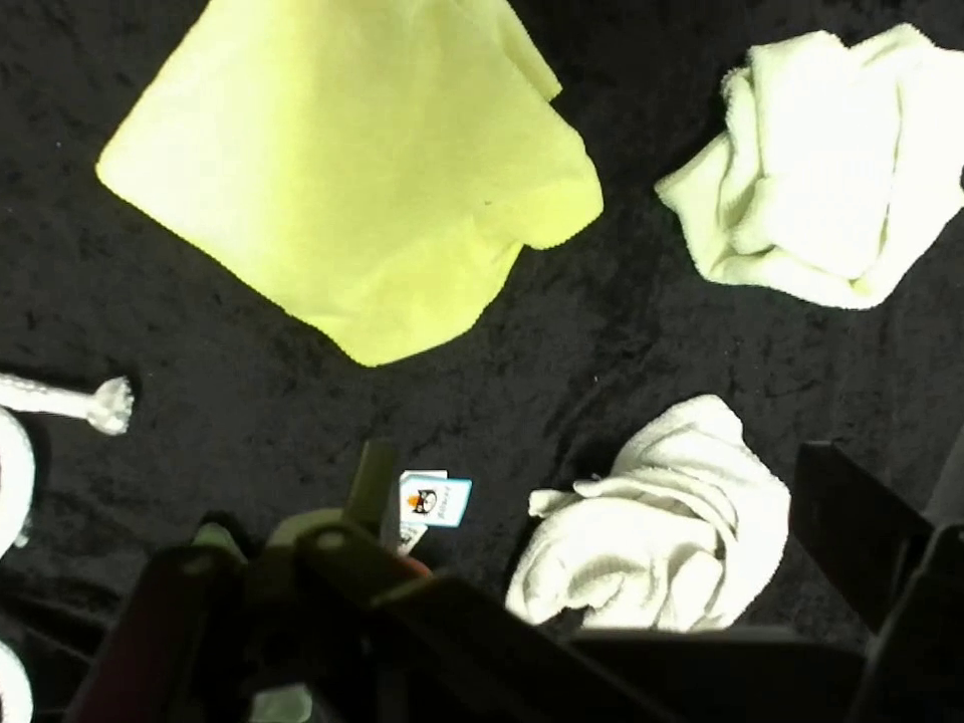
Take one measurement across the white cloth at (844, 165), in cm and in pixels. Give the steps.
Real size ≈ 13.0 cm
Edges: (724, 79), (938, 233)
Size in pixels = √((938 - 724)² + (233 - 79)²) = 264 px
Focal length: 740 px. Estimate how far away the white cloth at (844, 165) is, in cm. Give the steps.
Depth = focal length · real size / size in pixels = 740 · 13.0 / 264 = 36.4 cm
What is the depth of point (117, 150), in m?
0.31
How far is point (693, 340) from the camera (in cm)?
43.4
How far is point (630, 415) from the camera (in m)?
0.45
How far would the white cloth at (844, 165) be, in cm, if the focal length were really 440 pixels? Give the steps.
Depth = focal length · real size / size in pixels = 440 · 13.0 / 264 = 21.7 cm
